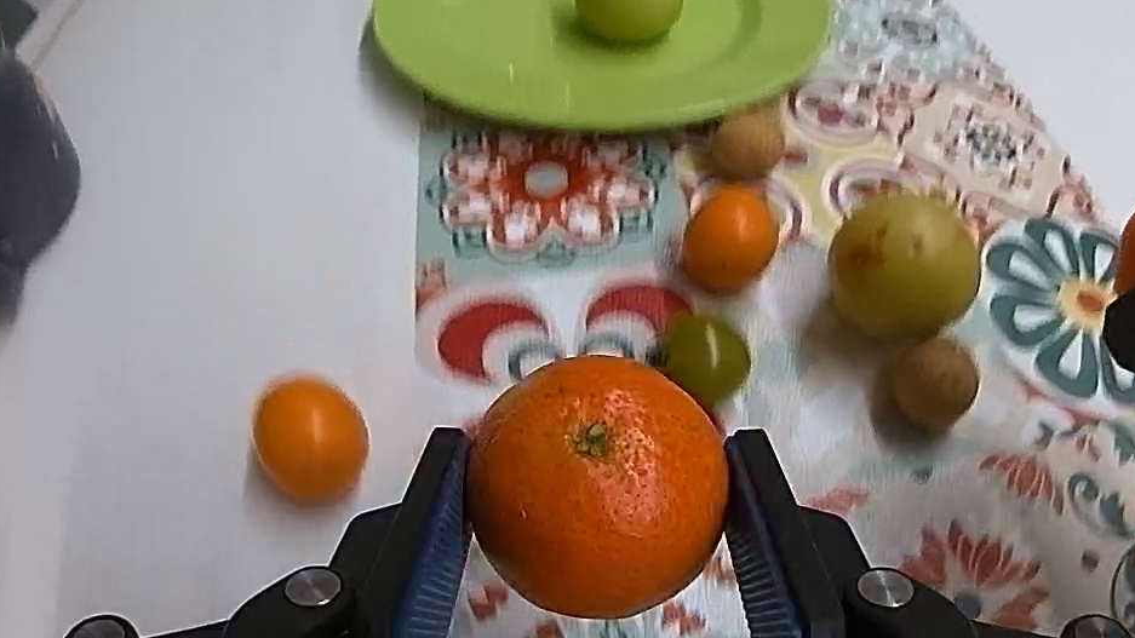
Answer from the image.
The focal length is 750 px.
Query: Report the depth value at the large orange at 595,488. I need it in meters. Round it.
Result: 0.09
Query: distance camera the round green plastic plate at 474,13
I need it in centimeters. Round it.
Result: 35
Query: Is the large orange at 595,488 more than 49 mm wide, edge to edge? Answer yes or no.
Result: no
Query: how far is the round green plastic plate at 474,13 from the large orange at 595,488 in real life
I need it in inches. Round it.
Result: 12
